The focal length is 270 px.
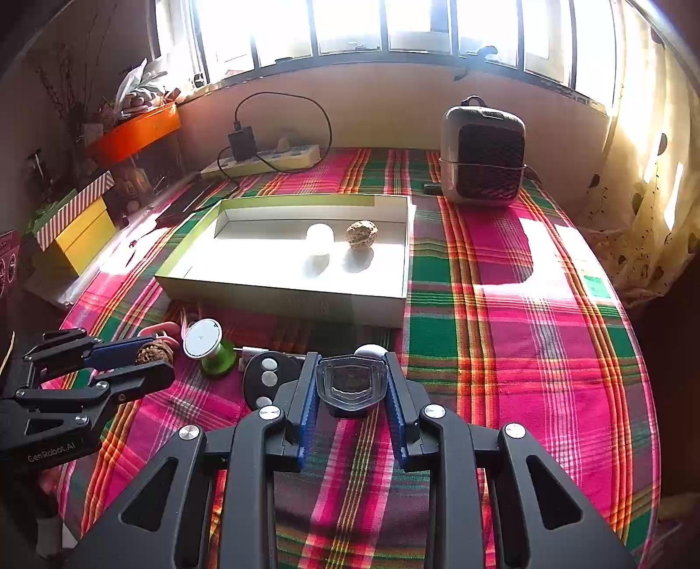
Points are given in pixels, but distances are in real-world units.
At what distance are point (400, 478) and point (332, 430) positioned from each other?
0.053 metres

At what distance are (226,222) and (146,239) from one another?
174 mm

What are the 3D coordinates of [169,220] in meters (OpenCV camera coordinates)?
(-0.308, -0.127, 0.379)

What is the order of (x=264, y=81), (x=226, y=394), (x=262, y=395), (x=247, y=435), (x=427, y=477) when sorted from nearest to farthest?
(x=247, y=435) → (x=427, y=477) → (x=262, y=395) → (x=226, y=394) → (x=264, y=81)

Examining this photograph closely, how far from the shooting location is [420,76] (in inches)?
15.07

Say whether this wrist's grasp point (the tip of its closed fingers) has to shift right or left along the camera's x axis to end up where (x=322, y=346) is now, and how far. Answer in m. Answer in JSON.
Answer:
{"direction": "left", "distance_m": 0.020}

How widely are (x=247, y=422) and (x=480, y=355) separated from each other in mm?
169

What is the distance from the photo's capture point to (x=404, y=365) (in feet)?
0.597

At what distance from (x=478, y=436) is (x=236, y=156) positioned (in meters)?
0.588

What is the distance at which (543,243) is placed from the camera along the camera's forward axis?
0.265 metres

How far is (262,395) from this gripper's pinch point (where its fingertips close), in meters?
0.067

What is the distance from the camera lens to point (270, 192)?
1.288 ft

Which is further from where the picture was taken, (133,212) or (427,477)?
(133,212)

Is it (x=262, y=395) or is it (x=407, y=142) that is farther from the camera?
(x=407, y=142)

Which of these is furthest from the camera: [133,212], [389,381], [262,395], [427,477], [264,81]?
[133,212]

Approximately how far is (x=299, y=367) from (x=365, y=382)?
0.082 meters

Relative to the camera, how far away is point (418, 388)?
0.094 metres

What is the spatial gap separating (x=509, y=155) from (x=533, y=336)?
0.736 ft

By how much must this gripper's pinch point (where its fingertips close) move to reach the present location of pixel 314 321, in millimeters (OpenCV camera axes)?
(-28, -14, 86)

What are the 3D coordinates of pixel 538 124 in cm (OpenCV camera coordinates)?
(40.6, -36.0, 37.6)

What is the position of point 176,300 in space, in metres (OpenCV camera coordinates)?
(-0.186, 0.007, 0.248)

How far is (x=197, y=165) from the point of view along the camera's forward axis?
0.592m

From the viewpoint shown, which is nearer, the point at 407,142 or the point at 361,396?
the point at 361,396

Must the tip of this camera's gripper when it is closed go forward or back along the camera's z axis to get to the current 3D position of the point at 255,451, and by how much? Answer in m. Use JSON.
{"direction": "back", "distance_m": 0.068}

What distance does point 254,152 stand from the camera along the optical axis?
0.486 m

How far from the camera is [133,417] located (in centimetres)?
15.8

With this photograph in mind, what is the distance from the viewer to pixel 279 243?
29.2 cm
